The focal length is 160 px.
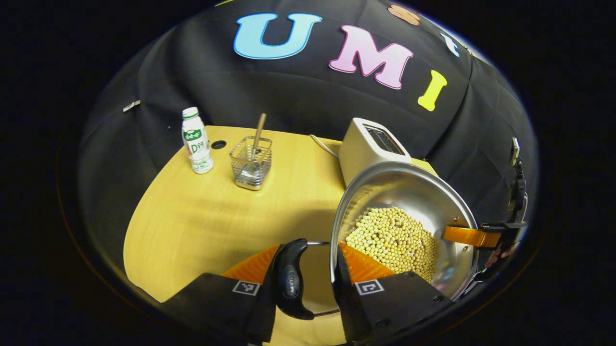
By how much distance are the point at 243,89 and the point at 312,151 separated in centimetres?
42.0

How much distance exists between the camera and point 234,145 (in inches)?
18.63

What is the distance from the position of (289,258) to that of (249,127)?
2.224ft

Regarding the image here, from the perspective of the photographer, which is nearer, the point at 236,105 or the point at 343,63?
the point at 343,63

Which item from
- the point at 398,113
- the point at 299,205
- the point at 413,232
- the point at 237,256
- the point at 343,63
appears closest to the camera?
the point at 413,232

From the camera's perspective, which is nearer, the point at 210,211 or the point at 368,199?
the point at 368,199

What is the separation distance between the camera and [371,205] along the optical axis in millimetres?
211

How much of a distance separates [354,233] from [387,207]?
0.269ft

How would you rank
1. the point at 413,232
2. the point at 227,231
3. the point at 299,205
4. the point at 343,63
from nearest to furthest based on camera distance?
the point at 413,232 → the point at 227,231 → the point at 299,205 → the point at 343,63

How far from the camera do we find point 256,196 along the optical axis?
34.4 cm

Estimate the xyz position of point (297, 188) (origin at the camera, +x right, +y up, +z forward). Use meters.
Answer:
(-0.026, -0.037, 0.390)

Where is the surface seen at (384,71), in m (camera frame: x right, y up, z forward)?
(0.342, 0.528, 0.464)

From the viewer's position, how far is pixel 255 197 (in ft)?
1.122

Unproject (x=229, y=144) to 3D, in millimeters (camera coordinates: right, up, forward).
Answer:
(-268, 121, 471)

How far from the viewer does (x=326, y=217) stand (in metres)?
0.339

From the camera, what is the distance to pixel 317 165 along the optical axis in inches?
18.93

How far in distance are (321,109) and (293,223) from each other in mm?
550

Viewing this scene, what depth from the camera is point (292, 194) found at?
0.373 m

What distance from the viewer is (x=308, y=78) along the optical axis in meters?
0.506

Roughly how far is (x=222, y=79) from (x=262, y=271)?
2.318 ft

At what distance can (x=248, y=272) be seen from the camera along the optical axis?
3.06 inches

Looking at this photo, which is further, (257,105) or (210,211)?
(257,105)

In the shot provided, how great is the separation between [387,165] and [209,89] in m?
0.708
